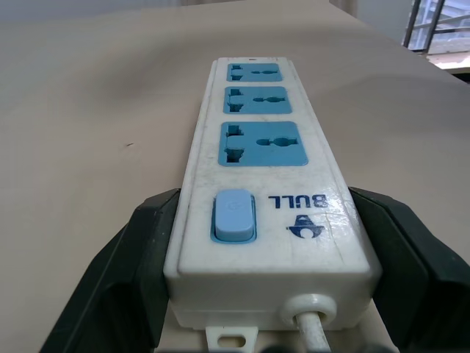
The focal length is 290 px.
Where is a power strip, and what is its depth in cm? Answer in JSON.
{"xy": [269, 250], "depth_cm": 7.4}
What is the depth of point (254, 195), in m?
0.091
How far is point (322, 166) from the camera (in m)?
0.102
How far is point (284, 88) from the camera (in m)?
0.159
